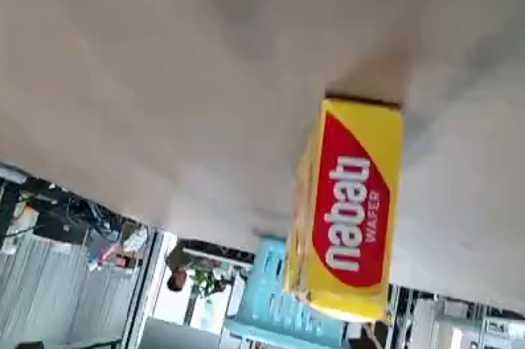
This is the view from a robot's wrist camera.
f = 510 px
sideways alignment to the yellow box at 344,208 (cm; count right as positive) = 5.6
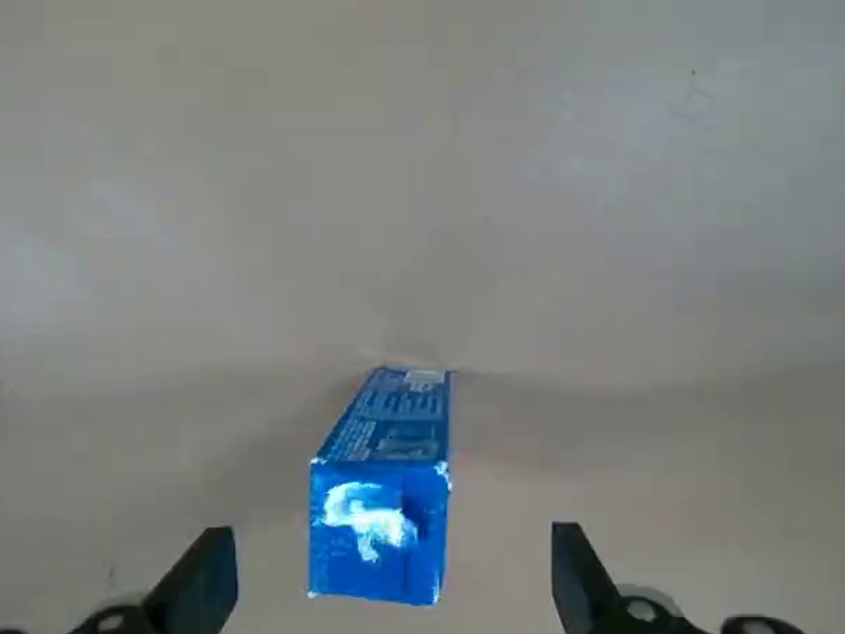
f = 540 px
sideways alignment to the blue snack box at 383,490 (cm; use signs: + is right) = -0.9
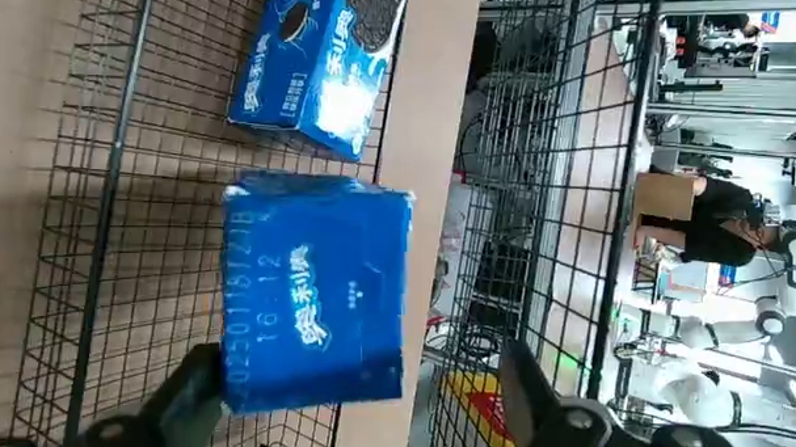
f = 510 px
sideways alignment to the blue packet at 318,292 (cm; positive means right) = -1.1
